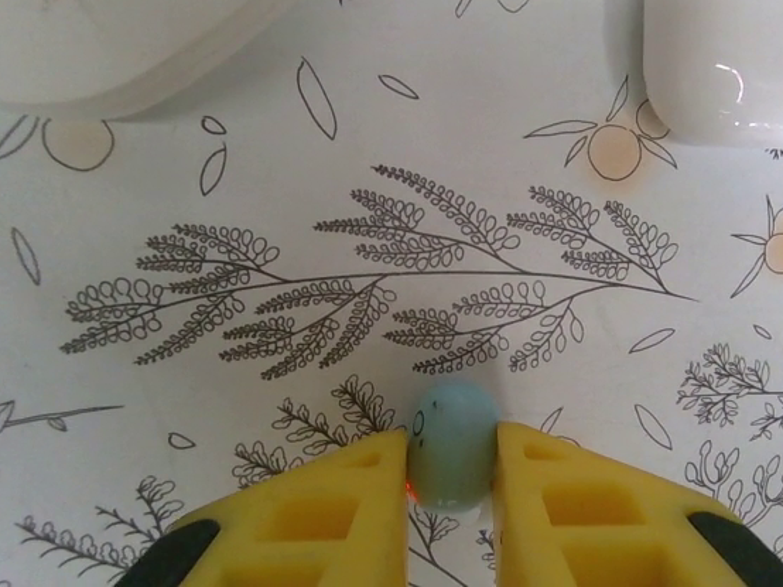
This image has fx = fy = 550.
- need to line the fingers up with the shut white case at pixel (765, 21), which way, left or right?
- right
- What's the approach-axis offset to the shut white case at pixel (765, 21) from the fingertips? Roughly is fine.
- 3 cm
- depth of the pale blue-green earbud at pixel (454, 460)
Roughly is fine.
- 9 cm
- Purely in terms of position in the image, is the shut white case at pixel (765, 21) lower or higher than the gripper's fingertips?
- higher
